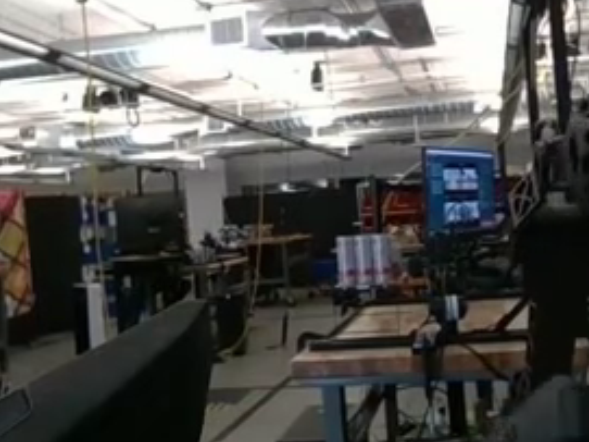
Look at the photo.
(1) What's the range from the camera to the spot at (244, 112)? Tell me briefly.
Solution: 571 centimeters, roughly.
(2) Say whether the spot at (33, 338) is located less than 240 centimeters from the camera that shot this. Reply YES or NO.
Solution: NO
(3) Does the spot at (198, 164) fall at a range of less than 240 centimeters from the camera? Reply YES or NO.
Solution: NO
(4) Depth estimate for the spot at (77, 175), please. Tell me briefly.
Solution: It's 590 centimeters away.
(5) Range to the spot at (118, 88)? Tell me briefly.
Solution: 572 centimeters or so.
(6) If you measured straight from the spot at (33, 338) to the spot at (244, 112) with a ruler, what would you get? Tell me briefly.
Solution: Just about 229 centimeters.
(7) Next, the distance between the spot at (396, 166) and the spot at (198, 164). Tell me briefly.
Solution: Somewhere around 159 centimeters.
